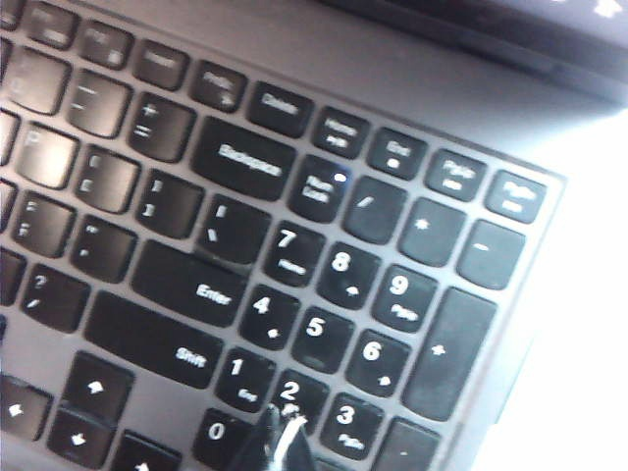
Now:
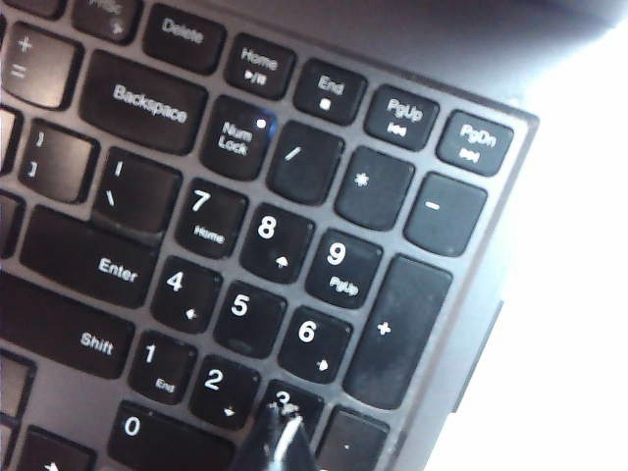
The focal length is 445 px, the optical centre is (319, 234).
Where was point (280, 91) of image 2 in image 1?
[356, 152]
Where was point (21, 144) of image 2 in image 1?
[138, 189]
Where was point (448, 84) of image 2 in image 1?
[495, 150]
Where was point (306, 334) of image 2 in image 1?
[370, 353]
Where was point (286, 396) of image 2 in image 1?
[350, 408]
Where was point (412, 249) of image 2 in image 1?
[463, 283]
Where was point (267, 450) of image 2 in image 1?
on the gripper
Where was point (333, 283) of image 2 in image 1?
[394, 309]
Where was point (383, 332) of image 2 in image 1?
[437, 353]
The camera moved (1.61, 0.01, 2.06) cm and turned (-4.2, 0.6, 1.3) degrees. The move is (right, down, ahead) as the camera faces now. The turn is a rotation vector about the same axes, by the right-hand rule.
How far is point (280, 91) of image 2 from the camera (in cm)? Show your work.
Same point in image 1: (356, 152)
Lens distortion: small
Without the rotation = (356, 152) rotated by (4.2, -0.6, -1.3) degrees = (350, 117)
Disparity in x = 350 − 280 = 70 px
Pixels from centre = 350 − 319 = 31 px
Depth = (focal length × move right − pixels from centre × move ahead) ÷ disparity = (445 × 1.61 − 31 × 2.06) ÷ 70 = (716.45 − 63.86) ÷ 70 = 652.59 ÷ 70 = 9.3 cm
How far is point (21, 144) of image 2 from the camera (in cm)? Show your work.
Same point in image 1: (138, 189)
Lens distortion: small
Without the rotation = (138, 189) rotated by (4.2, -0.6, -1.3) degrees = (129, 160)
Disparity in x = 129 − 21 = 108 px
Pixels from centre = 129 − 319 = -190 px
Depth = (focal length × move right − pixels from centre × move ahead) ÷ disparity = (445 × 1.61 − (-190) × 2.06) ÷ 108 = (716.45 − (-391.4)) ÷ 108 = 1107.85 ÷ 108 = 10.3 cm
